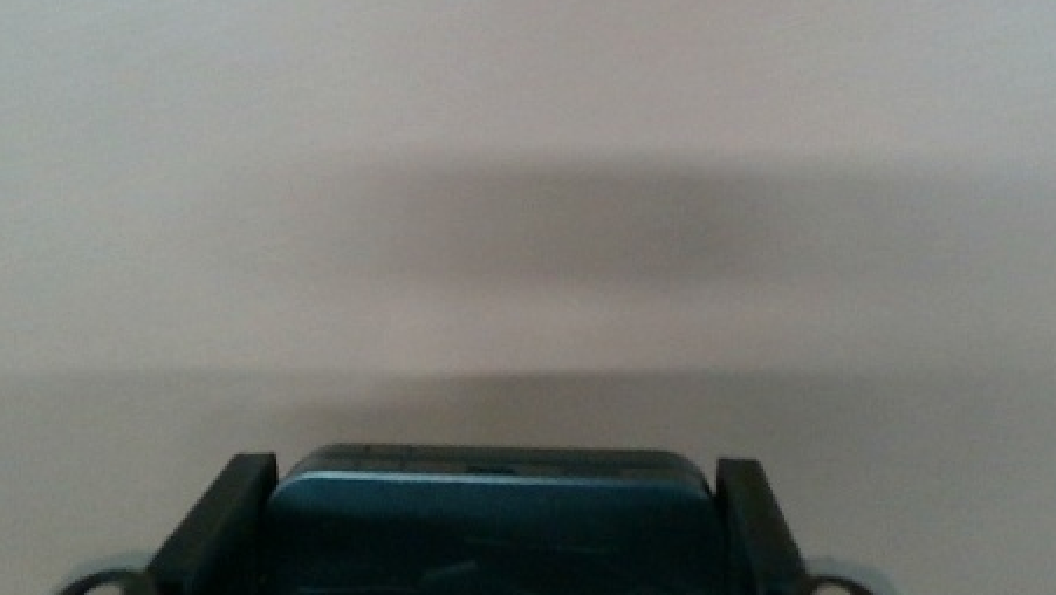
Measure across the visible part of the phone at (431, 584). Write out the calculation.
Physical size ≈ 7.1 cm
Edges: (265, 584), (722, 584)
Size in the image = 722 - 265 = 457 px
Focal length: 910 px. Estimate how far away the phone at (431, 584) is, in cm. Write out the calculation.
Depth = focal length · physical size / size in the image = 910 · 7.1 / 457 = 14.1 cm
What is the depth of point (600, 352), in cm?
23.6
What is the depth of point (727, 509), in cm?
13.9
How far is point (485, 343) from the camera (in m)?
0.232
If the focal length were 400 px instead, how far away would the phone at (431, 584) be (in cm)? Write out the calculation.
Depth = focal length · physical size / size in the image = 400 · 7.1 / 457 = 6.2 cm
